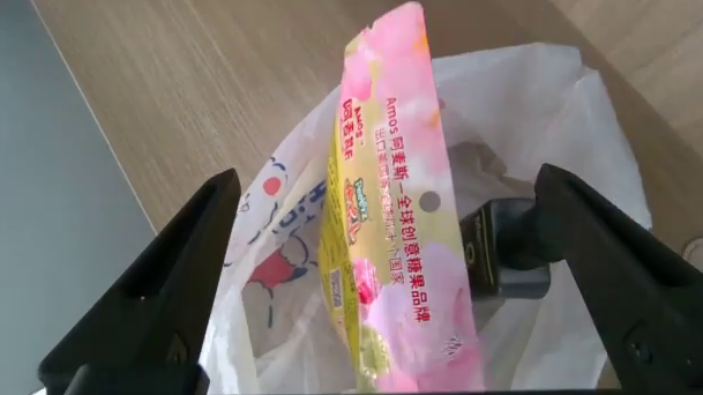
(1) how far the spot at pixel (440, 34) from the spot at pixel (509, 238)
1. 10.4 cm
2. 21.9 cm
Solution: 2
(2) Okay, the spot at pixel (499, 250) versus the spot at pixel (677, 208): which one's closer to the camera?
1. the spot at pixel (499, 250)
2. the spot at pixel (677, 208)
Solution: 1
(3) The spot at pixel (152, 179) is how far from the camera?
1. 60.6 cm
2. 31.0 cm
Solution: 2
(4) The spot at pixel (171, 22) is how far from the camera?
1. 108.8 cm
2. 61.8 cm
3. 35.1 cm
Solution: 3
